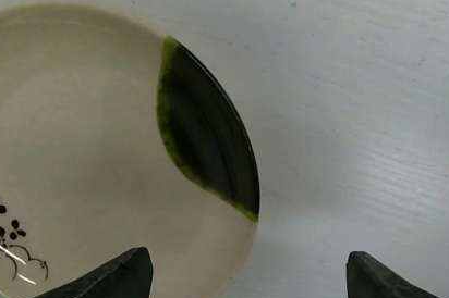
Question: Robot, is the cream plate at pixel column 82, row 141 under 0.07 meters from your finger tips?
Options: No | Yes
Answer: No

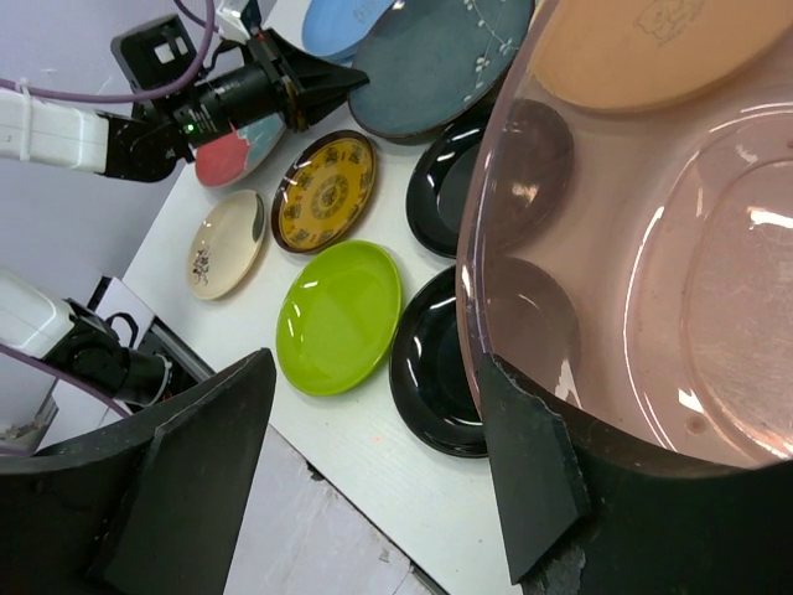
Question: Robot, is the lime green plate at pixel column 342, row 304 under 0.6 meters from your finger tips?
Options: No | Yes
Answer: Yes

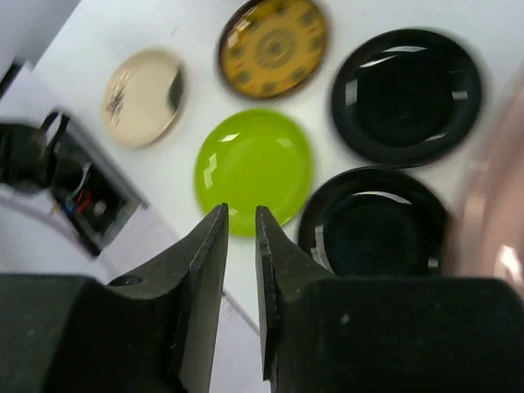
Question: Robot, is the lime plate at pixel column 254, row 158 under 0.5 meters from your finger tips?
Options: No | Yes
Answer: Yes

